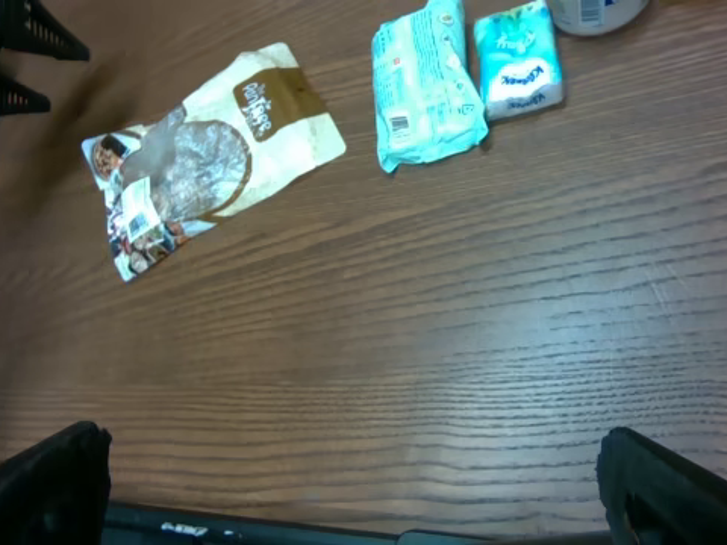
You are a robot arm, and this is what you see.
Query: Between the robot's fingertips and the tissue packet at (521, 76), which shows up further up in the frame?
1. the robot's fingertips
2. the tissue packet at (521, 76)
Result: 2. the tissue packet at (521, 76)
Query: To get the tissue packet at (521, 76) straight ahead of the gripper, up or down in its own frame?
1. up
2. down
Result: 1. up
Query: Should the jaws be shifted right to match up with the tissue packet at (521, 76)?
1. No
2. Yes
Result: 2. Yes
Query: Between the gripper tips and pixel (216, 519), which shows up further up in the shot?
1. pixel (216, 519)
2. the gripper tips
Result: 2. the gripper tips
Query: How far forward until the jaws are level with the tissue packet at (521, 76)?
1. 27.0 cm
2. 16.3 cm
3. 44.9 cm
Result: 1. 27.0 cm
